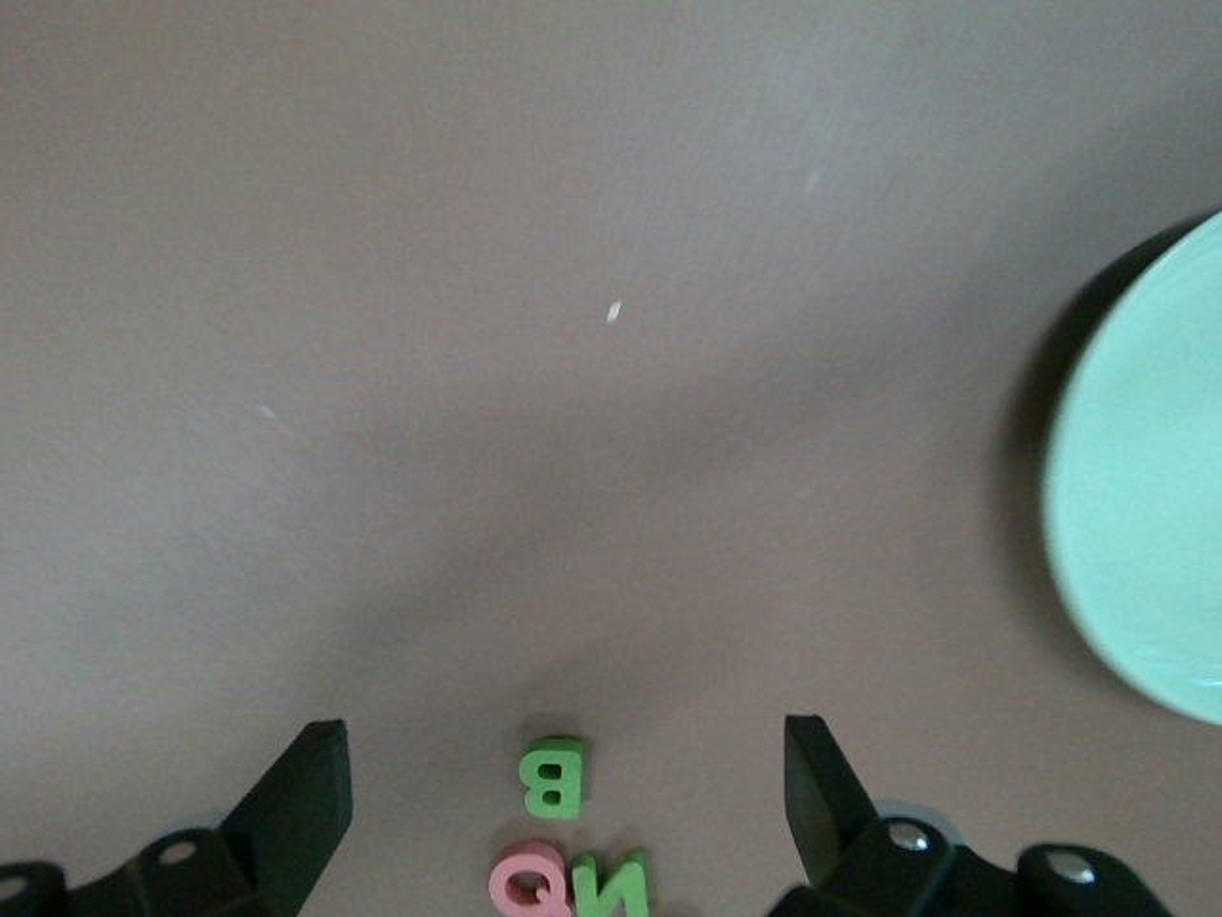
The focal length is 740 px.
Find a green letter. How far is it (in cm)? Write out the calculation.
Location: (548, 768)
Edge pixels: (522, 778), (581, 778)
Span in the image = 581 - 522 = 59 px
True span ≈ 2.4 cm
Distance = focal length × true span / span in the image = 740 × 2.4 / 59 = 30.1 cm
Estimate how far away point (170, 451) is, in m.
0.279
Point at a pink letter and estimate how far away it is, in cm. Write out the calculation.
Location: (537, 858)
Edge pixels: (489, 878), (566, 878)
Span in the image = 566 - 489 = 77 px
True span ≈ 3.2 cm
Distance = focal length × true span / span in the image = 740 × 3.2 / 77 = 30.8 cm
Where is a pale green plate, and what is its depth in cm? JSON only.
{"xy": [1135, 444], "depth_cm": 27.1}
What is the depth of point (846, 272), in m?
0.264
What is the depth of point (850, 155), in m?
0.257
